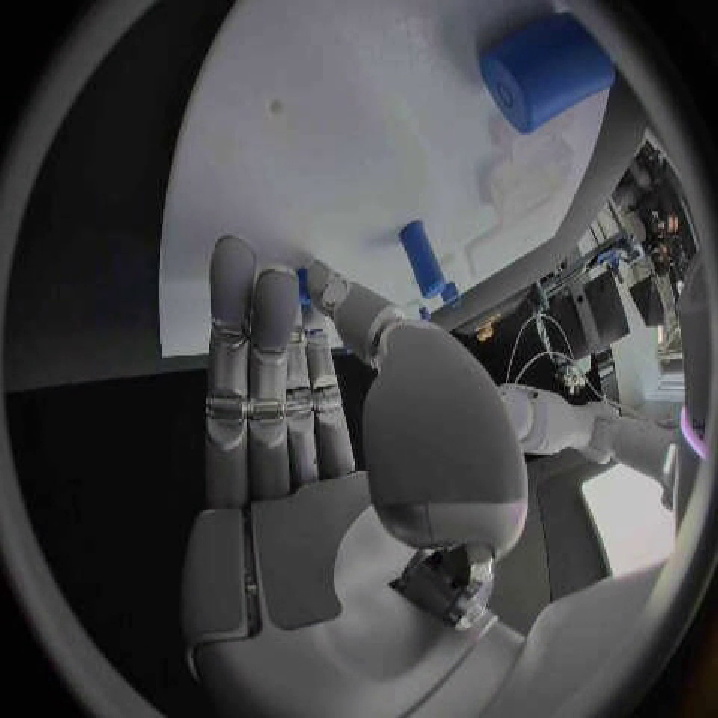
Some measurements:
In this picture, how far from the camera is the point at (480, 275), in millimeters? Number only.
272

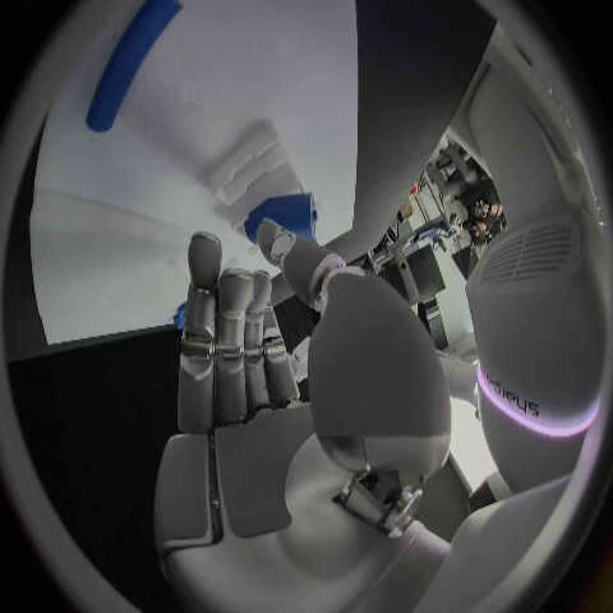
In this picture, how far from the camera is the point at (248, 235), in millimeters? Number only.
143

